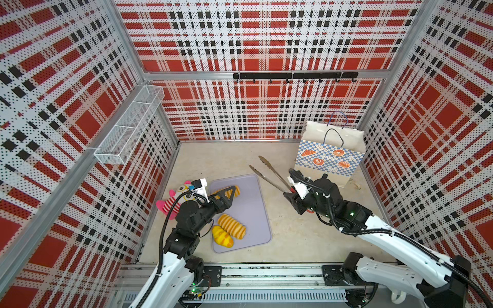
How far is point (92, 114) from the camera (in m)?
0.647
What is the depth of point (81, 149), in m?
0.608
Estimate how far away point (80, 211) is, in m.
0.603
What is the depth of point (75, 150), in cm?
58.8
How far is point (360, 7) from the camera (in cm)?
72.4
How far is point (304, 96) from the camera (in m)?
1.040
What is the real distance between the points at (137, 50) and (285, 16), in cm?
65.8
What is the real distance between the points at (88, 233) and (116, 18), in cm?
79.7
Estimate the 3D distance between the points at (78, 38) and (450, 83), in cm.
124.3
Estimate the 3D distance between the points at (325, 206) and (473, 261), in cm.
51.7
